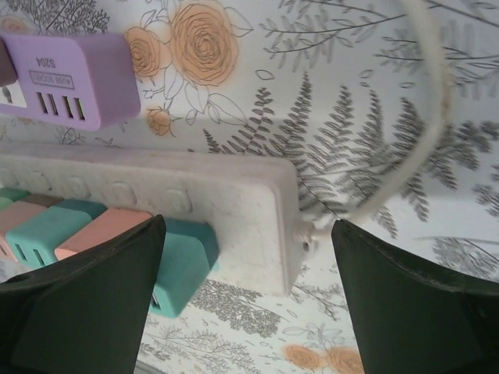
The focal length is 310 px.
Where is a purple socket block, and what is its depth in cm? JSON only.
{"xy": [76, 81], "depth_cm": 15.9}
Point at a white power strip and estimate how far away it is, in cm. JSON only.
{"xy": [245, 195], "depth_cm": 14.5}
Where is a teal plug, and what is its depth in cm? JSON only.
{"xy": [33, 241], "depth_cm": 17.4}
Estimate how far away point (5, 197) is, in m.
0.233
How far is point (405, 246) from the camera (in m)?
0.160
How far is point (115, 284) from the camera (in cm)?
9.6
